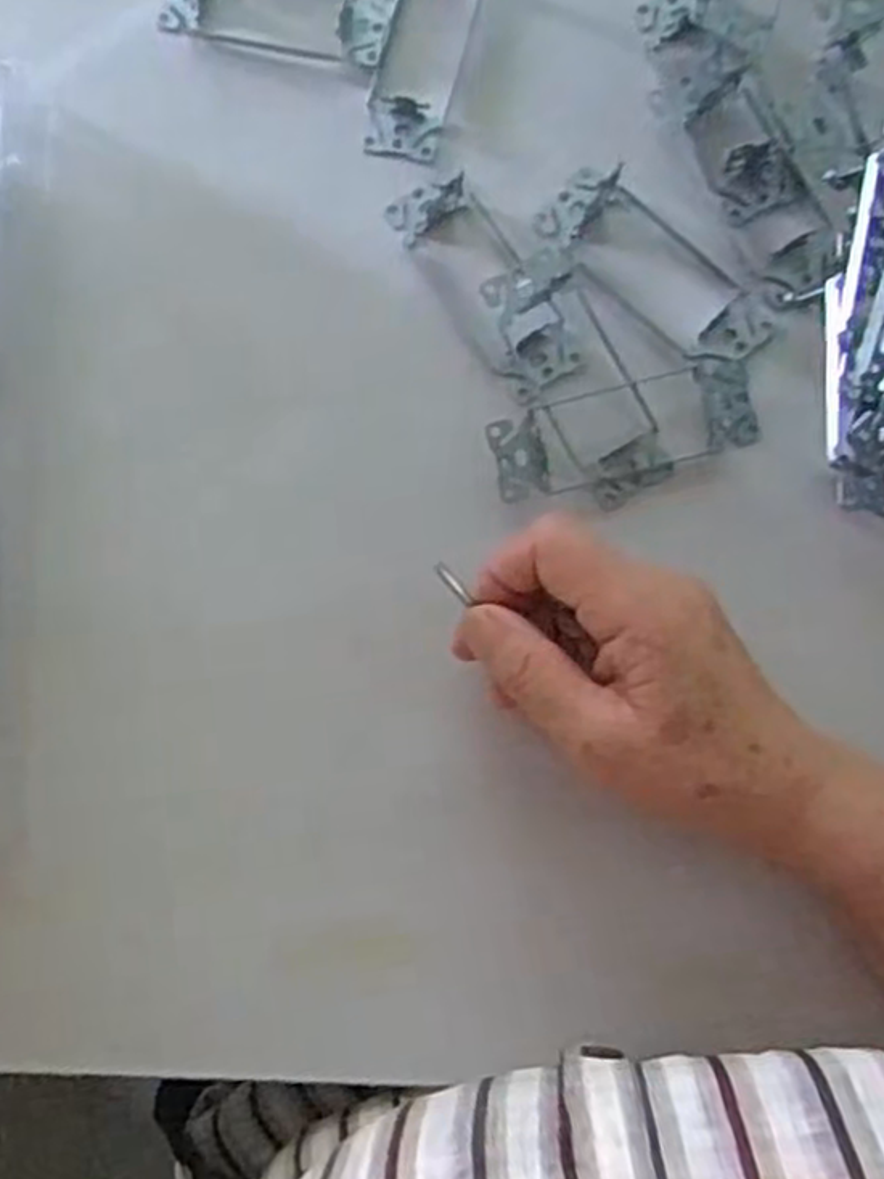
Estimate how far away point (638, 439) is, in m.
0.42
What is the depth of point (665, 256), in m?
0.42
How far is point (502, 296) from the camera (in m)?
0.43
